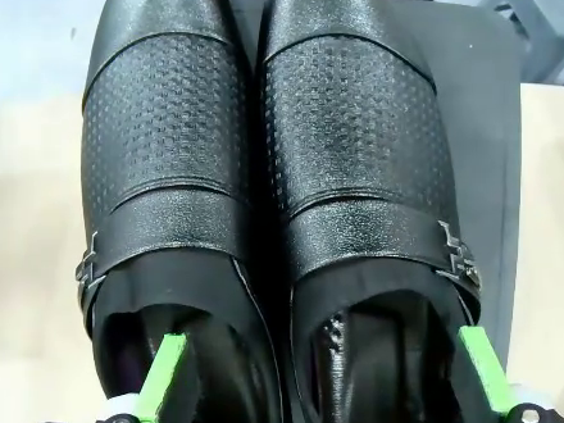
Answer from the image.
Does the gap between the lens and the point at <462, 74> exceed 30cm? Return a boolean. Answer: false
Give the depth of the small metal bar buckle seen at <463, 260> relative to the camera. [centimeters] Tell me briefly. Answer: The camera is separated from the small metal bar buckle seen at <463, 260> by 15.8cm.
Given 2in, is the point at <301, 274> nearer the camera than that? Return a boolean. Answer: false
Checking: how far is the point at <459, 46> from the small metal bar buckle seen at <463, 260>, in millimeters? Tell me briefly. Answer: Straight-line distance, the point at <459, 46> to the small metal bar buckle seen at <463, 260>: 130mm.
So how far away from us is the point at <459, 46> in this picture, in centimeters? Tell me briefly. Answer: Relative to the camera, the point at <459, 46> sits at a depth of 22.6cm.
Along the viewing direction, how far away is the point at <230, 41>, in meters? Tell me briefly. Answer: The distance between the lens and the point at <230, 41> is 0.193m.
